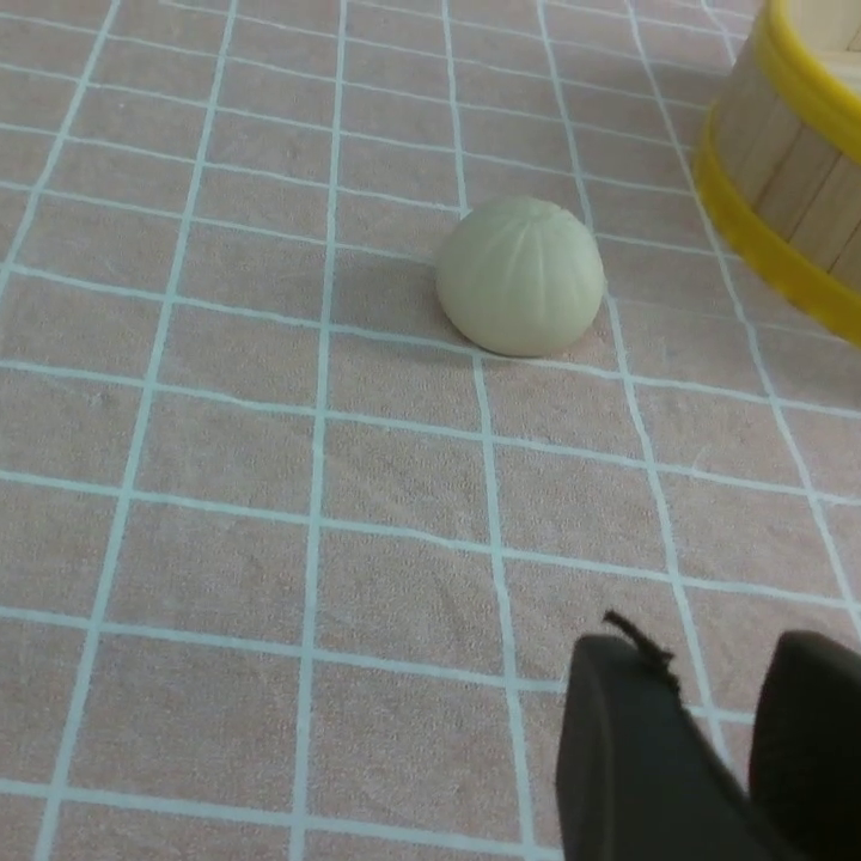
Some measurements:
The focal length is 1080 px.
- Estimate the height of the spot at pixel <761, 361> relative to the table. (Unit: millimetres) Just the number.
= 0
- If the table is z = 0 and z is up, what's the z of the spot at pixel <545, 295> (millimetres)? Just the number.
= 22
